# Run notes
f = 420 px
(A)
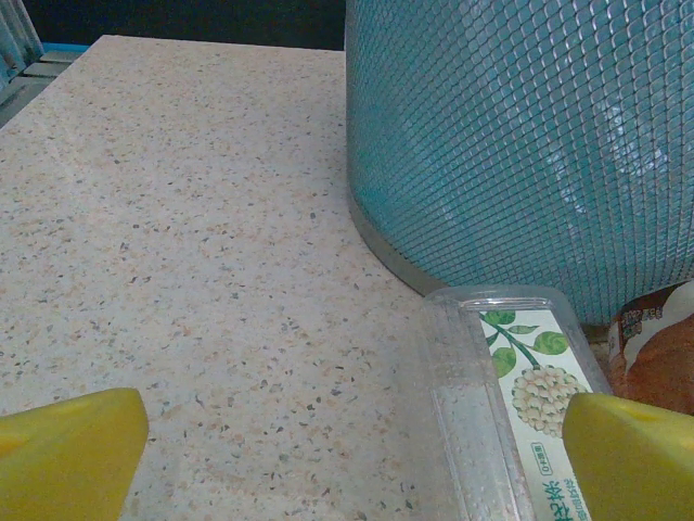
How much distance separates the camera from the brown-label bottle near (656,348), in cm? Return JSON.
{"estimate_cm": 14.5}
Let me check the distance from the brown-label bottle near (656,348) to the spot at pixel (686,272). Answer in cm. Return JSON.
{"estimate_cm": 3.6}
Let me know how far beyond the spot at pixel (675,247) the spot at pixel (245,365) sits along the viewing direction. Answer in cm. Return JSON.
{"estimate_cm": 3.5}
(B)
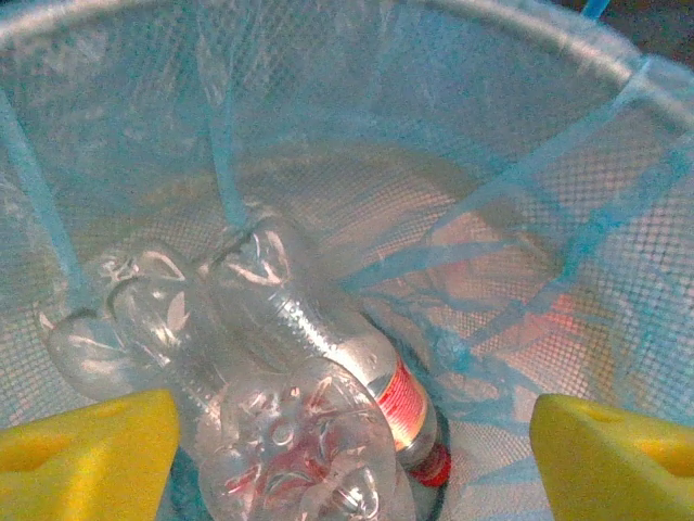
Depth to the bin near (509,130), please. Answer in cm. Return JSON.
{"estimate_cm": 15.7}
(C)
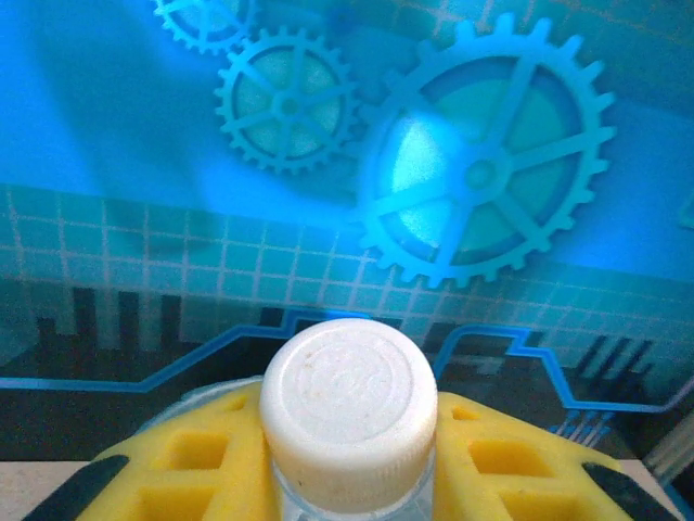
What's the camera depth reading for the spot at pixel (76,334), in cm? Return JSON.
{"estimate_cm": 46.1}
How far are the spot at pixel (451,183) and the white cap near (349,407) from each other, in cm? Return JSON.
{"estimate_cm": 39.3}
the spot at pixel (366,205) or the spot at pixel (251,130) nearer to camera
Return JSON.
{"estimate": "spot at pixel (251,130)"}
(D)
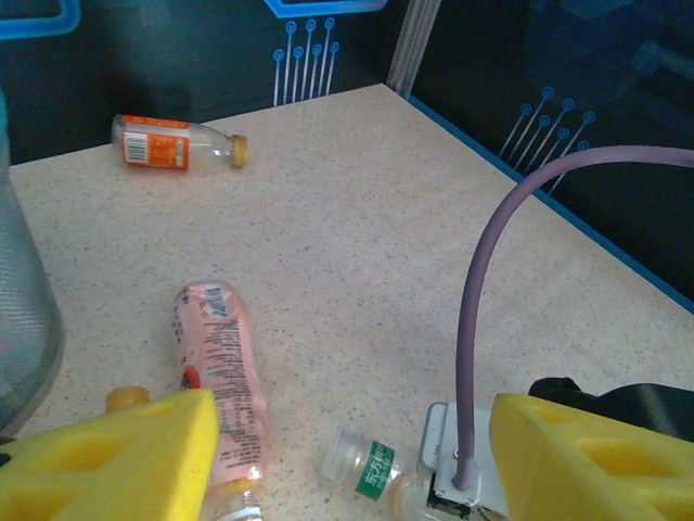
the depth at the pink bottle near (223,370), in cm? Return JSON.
{"estimate_cm": 32.6}
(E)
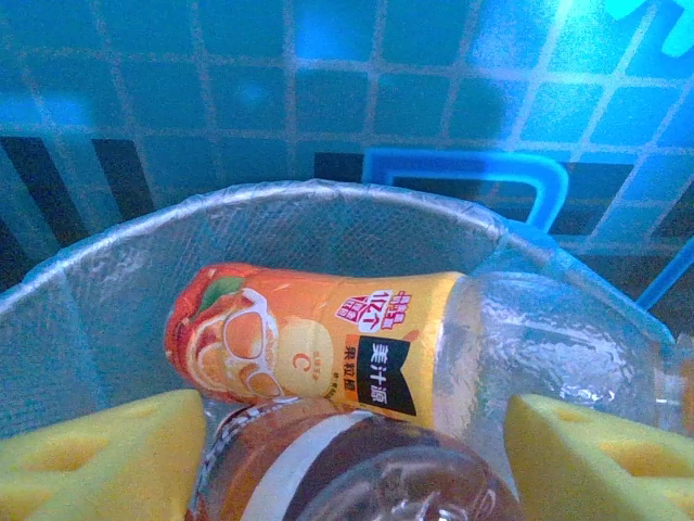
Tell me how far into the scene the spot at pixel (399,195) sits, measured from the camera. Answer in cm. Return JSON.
{"estimate_cm": 20.3}
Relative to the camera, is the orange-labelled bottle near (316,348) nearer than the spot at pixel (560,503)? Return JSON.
{"estimate": false}
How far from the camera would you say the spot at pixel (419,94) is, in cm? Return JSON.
{"estimate_cm": 19.5}
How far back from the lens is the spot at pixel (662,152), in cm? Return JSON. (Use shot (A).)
{"estimate_cm": 12.0}
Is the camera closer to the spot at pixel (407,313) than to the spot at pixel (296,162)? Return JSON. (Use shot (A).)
{"estimate": true}
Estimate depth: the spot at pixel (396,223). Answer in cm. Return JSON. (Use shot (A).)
{"estimate_cm": 19.8}
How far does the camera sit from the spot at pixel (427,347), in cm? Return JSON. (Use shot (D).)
{"estimate_cm": 45.2}
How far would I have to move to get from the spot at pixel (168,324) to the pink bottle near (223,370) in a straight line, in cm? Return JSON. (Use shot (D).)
{"estimate_cm": 11.5}
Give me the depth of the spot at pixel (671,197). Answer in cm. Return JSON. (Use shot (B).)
{"estimate_cm": 12.9}
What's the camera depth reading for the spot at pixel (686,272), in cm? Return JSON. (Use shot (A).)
{"estimate_cm": 15.8}
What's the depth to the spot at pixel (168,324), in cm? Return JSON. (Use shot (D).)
{"estimate_cm": 40.9}
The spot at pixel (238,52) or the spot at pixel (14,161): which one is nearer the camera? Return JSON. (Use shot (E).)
{"estimate": "spot at pixel (238,52)"}
